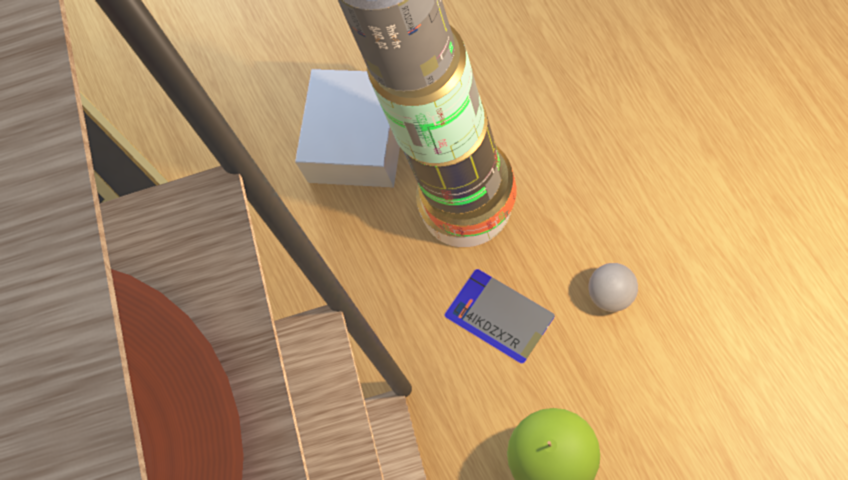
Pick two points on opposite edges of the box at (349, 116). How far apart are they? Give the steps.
Physical span: about 10.6 cm
Endpoints: (345, 184), (352, 71)
Span in the image = sqrt((352 - 345)^2 + (184 - 71)^2) = 113 px
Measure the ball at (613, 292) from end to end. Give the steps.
Physical span: about 4.1 cm
Endpoints: (613, 263), (613, 311)
Span in the image = 311 - 263 = 48 px
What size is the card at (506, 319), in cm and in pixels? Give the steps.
Physical span: about 8.5 cm
Endpoints: (460, 291), (539, 339)
Span in the image = sqrt((539 - 460)^2 + (339 - 291)^2) = 92 px
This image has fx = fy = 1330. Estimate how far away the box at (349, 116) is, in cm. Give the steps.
Depth = focal length * physical span / span in the image = 1330 * 10.6 / 113 = 124.8 cm
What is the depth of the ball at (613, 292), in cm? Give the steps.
Depth = focal length * physical span / span in the image = 1330 * 4.1 / 48 = 113.6 cm
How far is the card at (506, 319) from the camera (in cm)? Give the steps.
Depth = focal length * physical span / span in the image = 1330 * 8.5 / 92 = 122.9 cm
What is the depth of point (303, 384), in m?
0.932
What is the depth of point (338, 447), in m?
0.911
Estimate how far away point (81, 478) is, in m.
0.414
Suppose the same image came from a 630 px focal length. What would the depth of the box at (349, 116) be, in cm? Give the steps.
Depth = focal length * physical span / span in the image = 630 * 10.6 / 113 = 59.1 cm
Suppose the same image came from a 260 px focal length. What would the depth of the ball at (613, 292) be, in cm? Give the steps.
Depth = focal length * physical span / span in the image = 260 * 4.1 / 48 = 22.2 cm
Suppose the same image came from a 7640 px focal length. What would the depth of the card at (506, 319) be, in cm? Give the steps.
Depth = focal length * physical span / span in the image = 7640 * 8.5 / 92 = 705.9 cm
